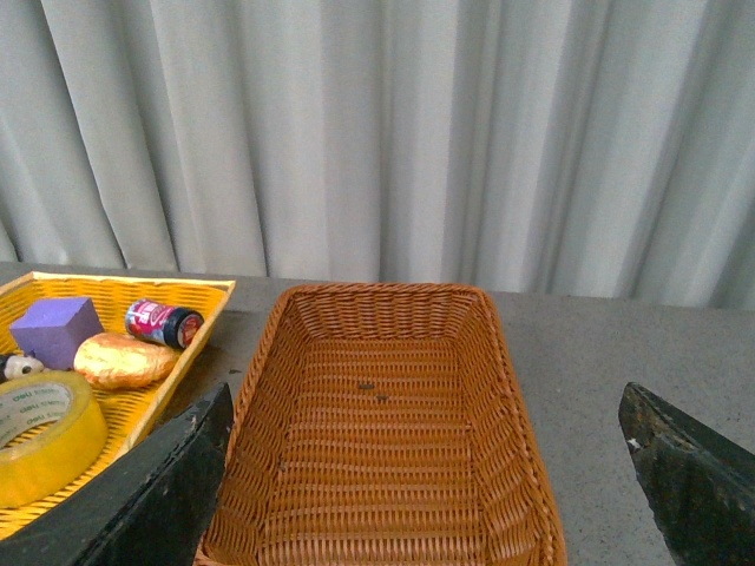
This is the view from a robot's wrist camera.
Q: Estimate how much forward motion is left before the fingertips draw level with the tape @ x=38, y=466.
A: 175 mm
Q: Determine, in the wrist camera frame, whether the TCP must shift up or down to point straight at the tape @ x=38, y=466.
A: down
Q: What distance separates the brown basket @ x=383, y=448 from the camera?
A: 426 mm
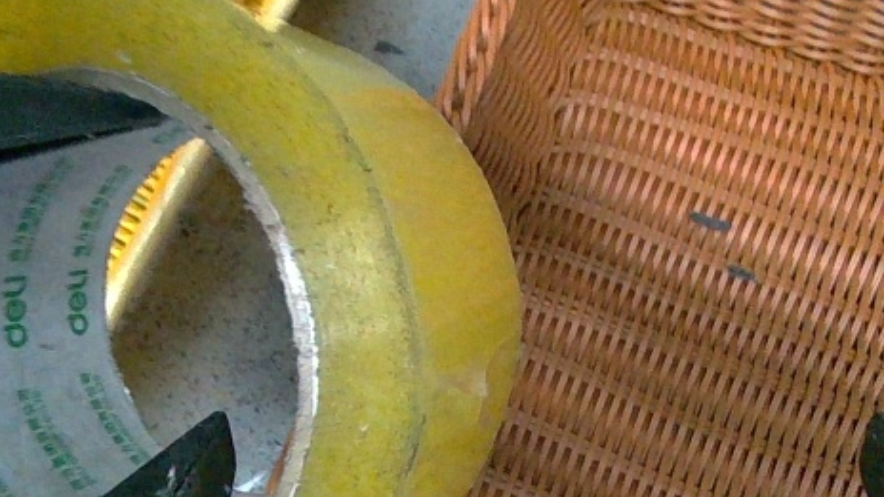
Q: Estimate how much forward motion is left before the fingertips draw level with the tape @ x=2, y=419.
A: 30 mm
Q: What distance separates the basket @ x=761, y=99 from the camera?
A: 310 mm
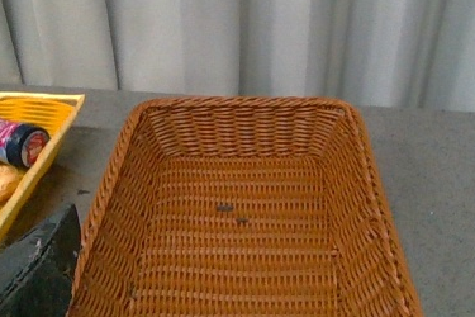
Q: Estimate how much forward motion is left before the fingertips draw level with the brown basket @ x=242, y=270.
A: 222 mm
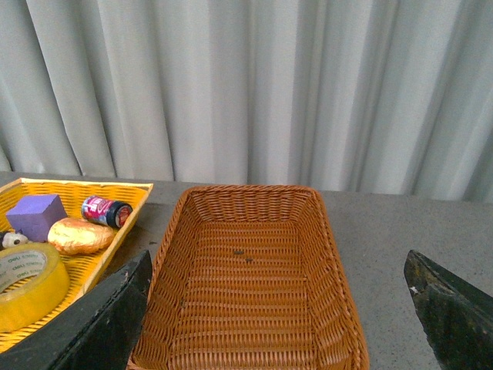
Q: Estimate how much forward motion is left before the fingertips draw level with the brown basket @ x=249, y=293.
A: 220 mm
